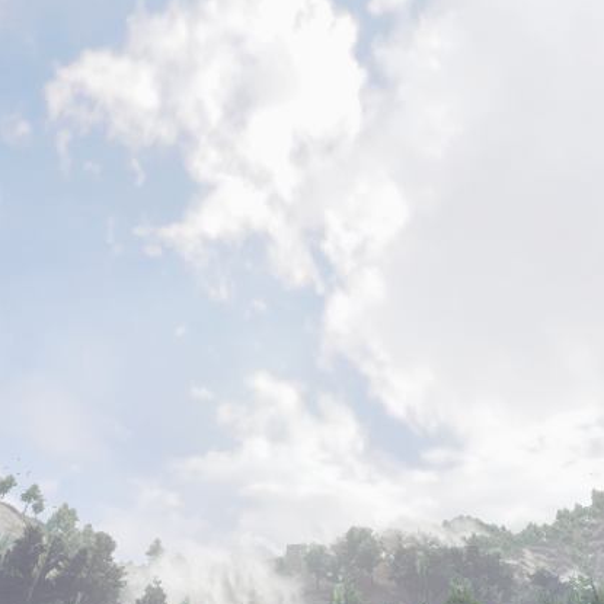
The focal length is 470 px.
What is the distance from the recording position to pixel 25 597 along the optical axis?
5375cm

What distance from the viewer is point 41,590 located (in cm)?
5462

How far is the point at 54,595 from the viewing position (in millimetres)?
54682

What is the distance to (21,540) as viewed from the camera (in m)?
64.1

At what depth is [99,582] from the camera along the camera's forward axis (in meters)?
54.3

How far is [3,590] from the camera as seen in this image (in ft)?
176

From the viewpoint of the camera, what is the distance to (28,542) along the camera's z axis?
6559 cm
